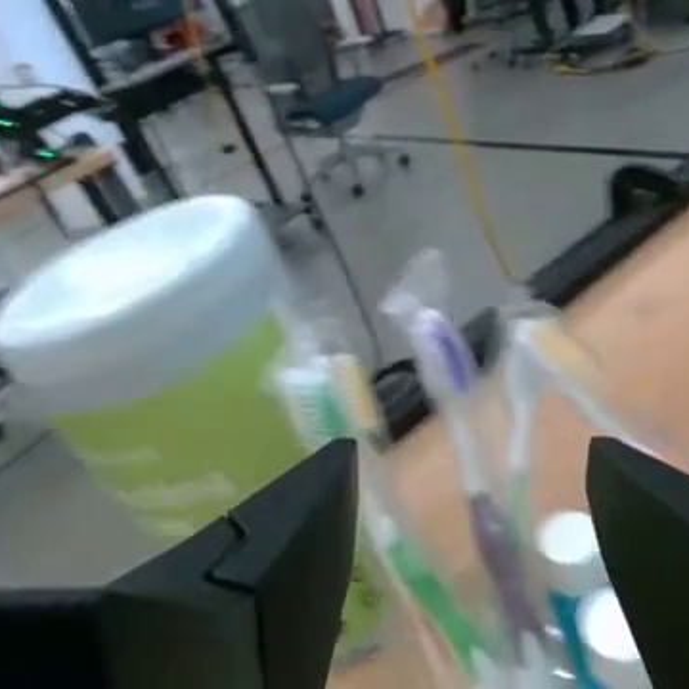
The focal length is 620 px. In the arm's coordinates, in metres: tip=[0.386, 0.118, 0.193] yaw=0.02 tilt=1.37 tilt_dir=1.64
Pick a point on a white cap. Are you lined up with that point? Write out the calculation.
White cap: at (567, 542)
Spot straight below the gripper: below the image
Error right in the image ≈ 0.016 m
Error up in the image ≈ 0.061 m
Image right, in the arm's axes = (cos(yaw), sin(yaw)) = (cos(0.02), sin(0.02)) = (1.000, 0.020)
Image up, in the arm's axes = (-sin(yaw), cos(yaw)) = (-0.020, 1.000)
Move = error right × image right + error up × image up = 0.016 × (1.000, 0.020) + 0.061 × (-0.020, 1.000) = (0.015, 0.061) m
Goal = tip + move = (0.386, 0.118) + (0.015, 0.061) = (0.401, 0.179) m
Length of the move = √(0.015² + 0.061²) = 0.063 m
Lined up (within 0.02 m)? 0.063 ≥ 0.02, so no
